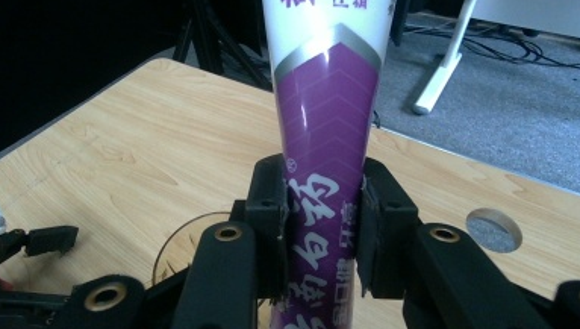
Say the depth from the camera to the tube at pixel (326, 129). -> approx. 3.1 in
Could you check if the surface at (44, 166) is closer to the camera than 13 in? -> nope
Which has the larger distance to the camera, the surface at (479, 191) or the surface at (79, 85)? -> the surface at (79, 85)
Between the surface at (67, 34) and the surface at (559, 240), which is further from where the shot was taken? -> the surface at (67, 34)
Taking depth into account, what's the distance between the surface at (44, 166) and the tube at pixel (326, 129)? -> approx. 18.0 in
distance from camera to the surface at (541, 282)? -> approx. 11.4 in
